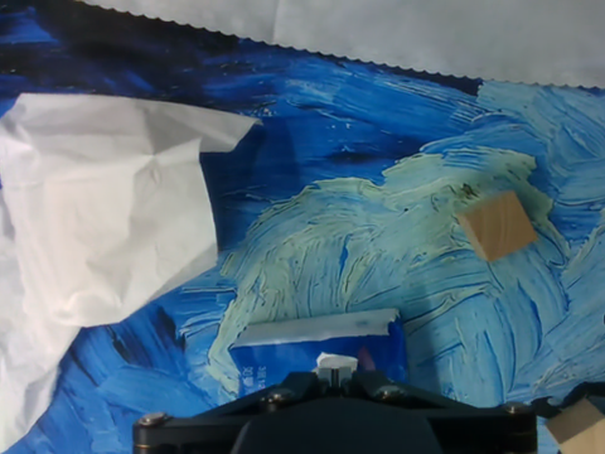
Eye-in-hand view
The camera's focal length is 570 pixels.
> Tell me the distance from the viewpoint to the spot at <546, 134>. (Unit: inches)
~12.5 in
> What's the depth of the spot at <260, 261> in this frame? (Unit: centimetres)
~33.6 cm
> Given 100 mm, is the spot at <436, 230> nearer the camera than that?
no
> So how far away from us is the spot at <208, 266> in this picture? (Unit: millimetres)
~289 mm
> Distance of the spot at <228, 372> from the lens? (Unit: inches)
~13.4 in
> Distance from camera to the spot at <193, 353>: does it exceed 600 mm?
no
